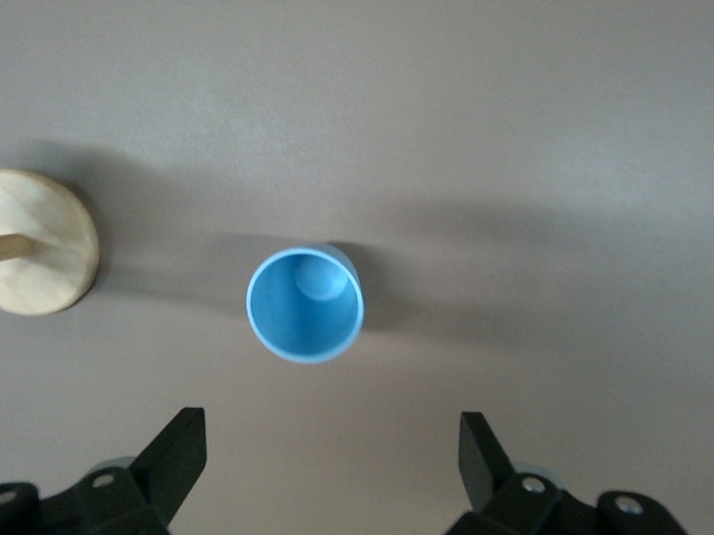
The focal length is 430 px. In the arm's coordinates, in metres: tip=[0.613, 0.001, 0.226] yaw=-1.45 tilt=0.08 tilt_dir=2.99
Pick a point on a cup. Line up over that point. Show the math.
Cup: at (304, 300)
Where the gripper would land: (353, 306)
Error right in the picture: about -0.044 m
Error up in the picture: about 0.003 m
Picture right, in the arm's axes = (cos(yaw), sin(yaw)) = (cos(-1.45), sin(-1.45)) = (0.121, -0.993)
Picture up, in the arm's axes = (-sin(yaw), cos(yaw)) = (0.993, 0.121)
Move = error right * picture right + error up * picture up = -0.044 * (0.121, -0.993) + 0.003 * (0.993, 0.121) = (-0.002, 0.044) m
New position = tip + move = (0.613, 0.001) + (-0.002, 0.044) = (0.611, 0.045) m
Length of the move = sqrt((-0.002)^2 + 0.044^2) = 0.044 m
Already lined up (within 0.02 m)? 0.044 >= 0.02, so no
